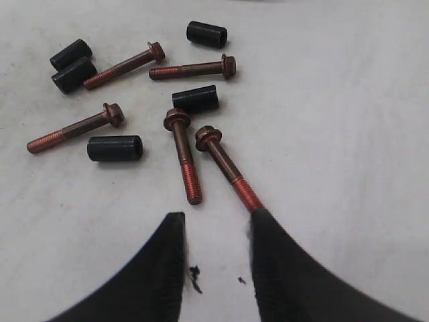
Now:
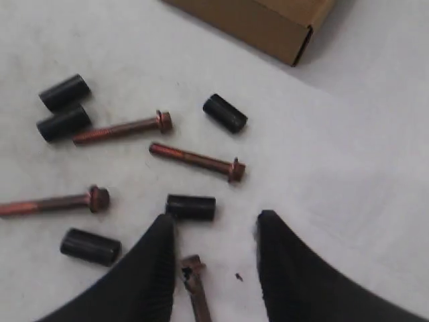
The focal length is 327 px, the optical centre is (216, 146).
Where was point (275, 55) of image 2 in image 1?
out of view
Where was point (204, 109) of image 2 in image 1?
[188, 38]
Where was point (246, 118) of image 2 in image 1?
[225, 29]
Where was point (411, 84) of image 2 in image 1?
out of view
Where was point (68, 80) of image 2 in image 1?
[72, 43]
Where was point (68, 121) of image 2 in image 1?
[76, 70]
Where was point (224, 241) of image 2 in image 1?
[233, 120]
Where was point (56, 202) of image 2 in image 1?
[78, 126]
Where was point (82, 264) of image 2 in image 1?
[110, 168]
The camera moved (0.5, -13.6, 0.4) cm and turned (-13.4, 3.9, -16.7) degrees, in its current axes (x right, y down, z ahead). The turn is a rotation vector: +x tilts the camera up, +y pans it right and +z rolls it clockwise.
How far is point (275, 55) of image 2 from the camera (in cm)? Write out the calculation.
In image 1: out of view, so can't triangulate
Estimated depth ≈ 28.0 cm
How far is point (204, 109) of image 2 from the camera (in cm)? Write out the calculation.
In image 1: (188, 38)
Lens distortion: small
Without the rotation = (188, 38) rotated by (13.4, -3.9, 16.7) degrees = (209, -63)
Parallax in y = -63 − 109 = -172 px
Pixels from centre = -63 − 146 = -209 px
Depth = (focal length × move down − pixels from centre × move ahead) ÷ parallax = (327 × (-13.6) − (-209) × 0.4) ÷ (-172) = (-4447.2 − (-83.6)) ÷ (-172) = -4363.6 ÷ (-172) = 25.4 cm
